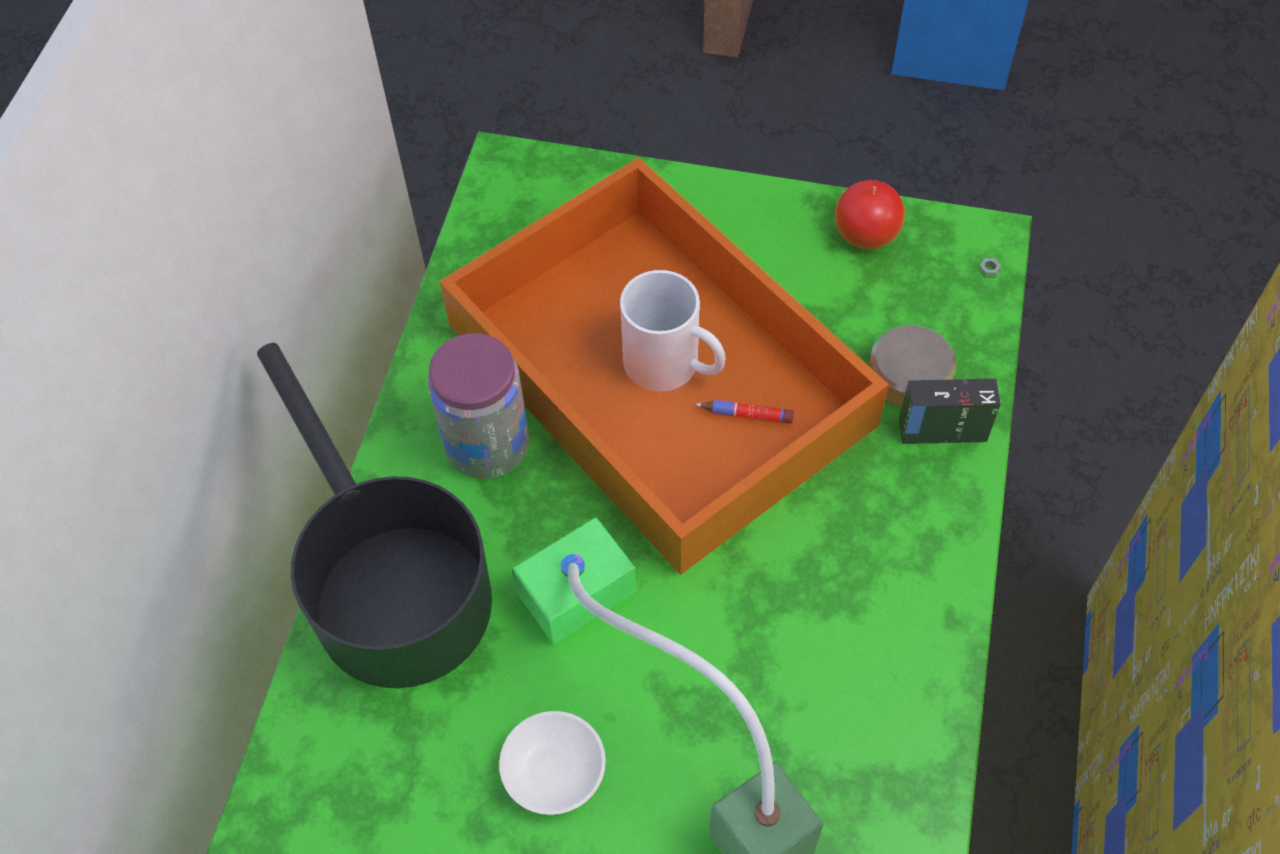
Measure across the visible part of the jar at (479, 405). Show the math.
Actual size ≈ 8.1 cm
Opposite edges: (436, 416), (521, 395)
Apparent size = √((521 − 436)² + (416 − 395)²) = 88 px
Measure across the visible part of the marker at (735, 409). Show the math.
Actual size ≈ 9.6 cm
Opposite edges: (697, 404), (792, 417)
Apparent size = √((792 − 697)² + (417 − 404)²) = 96 px
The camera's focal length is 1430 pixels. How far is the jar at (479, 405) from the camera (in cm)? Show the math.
Distance from the camera = focal length × actual size ÷ apparent size = 1430 × 8.1 ÷ 88 = 131.6 cm
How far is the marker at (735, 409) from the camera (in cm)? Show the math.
Distance from the camera = focal length × actual size ÷ apparent size = 1430 × 9.6 ÷ 96 = 143.0 cm
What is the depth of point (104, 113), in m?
1.07
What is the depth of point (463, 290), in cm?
146.9
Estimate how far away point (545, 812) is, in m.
1.21
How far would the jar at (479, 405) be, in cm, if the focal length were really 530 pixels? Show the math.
Distance from the camera = focal length × actual size ÷ apparent size = 530 × 8.1 ÷ 88 = 48.8 cm
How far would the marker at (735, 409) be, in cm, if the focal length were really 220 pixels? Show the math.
Distance from the camera = focal length × actual size ÷ apparent size = 220 × 9.6 ÷ 96 = 22.0 cm
